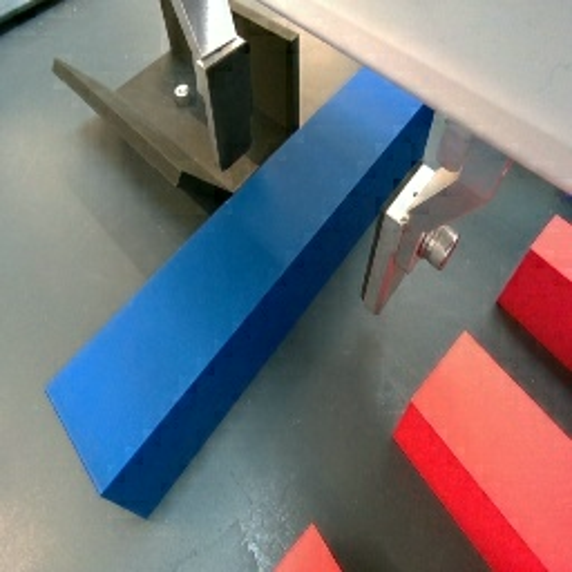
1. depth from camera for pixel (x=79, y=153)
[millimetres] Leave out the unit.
224
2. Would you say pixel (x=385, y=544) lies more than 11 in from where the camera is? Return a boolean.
False
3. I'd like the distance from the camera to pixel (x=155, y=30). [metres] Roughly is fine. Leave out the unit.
0.29
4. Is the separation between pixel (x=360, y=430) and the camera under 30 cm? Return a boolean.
True
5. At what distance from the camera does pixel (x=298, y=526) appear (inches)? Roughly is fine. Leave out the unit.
5
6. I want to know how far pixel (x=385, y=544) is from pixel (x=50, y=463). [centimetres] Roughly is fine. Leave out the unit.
13
